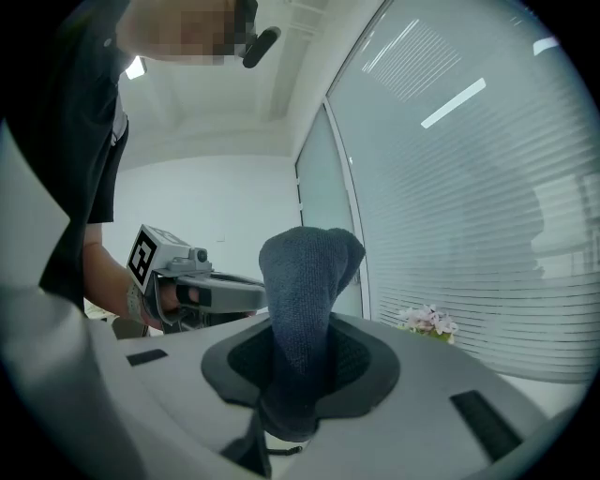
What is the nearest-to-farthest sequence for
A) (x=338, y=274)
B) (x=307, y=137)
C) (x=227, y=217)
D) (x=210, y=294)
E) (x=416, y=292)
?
1. (x=338, y=274)
2. (x=210, y=294)
3. (x=416, y=292)
4. (x=307, y=137)
5. (x=227, y=217)

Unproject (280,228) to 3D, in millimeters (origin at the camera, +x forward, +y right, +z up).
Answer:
(1541, -227, 117)

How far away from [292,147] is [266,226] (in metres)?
1.084

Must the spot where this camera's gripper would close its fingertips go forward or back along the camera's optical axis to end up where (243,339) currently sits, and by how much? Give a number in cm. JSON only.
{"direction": "back", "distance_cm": 4.8}

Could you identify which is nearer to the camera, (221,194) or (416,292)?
(416,292)

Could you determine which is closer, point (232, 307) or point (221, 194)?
point (232, 307)

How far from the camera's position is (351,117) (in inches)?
25.01

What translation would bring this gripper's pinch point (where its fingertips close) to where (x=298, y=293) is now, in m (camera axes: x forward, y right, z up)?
(-0.029, 0.005, 0.022)

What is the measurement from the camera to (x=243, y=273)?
1353mm

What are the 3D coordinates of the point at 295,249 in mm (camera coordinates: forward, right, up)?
(88, -4, -7)

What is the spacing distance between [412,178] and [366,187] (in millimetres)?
247

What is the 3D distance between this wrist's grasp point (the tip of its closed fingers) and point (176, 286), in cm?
13.7

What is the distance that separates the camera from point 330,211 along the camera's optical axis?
98.4 cm

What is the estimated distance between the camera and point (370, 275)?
2.163 ft

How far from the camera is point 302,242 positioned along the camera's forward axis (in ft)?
0.293

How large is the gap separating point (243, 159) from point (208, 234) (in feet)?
3.254

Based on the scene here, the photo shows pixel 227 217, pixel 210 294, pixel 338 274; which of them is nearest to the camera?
pixel 338 274

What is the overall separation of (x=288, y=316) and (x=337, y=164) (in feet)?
3.145

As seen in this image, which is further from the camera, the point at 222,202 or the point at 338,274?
the point at 222,202

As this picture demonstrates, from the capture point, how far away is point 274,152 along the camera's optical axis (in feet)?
5.506

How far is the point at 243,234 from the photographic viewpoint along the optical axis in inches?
55.68

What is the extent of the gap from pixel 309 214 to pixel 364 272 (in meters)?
0.839

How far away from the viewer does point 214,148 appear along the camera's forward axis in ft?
4.793

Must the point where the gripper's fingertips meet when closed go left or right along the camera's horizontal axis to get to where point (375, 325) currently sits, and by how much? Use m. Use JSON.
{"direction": "right", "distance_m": 0.051}

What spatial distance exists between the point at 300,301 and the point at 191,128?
8.600 ft

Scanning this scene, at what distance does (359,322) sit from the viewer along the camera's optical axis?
7.7 centimetres

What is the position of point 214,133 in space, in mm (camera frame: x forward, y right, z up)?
(1495, -1197, 1450)
